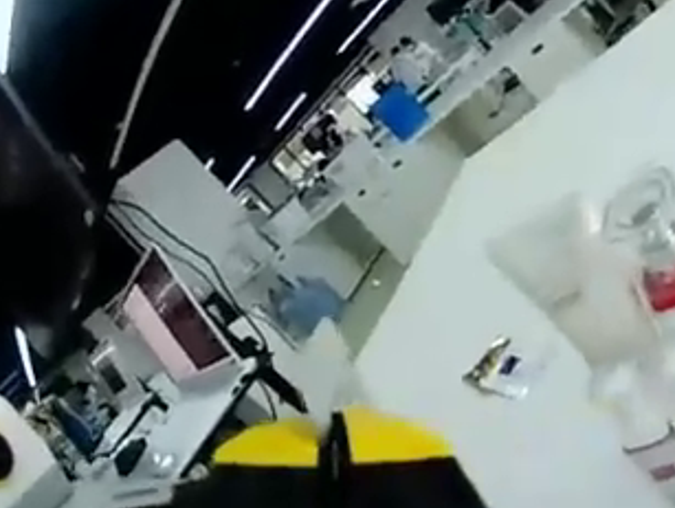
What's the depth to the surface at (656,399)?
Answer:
I'd say 0.155 meters.
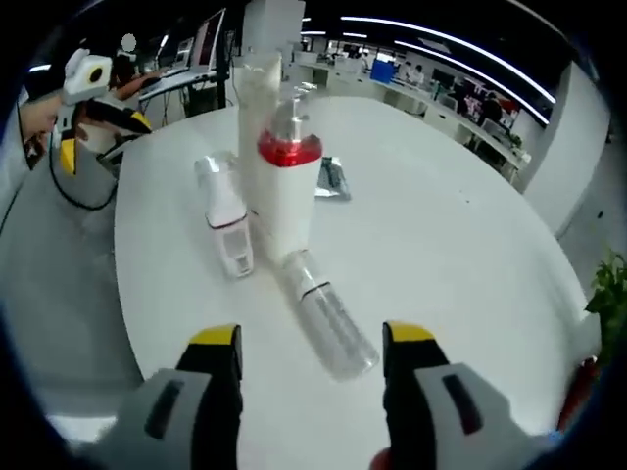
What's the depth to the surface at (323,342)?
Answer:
I'd say 0.160 meters.
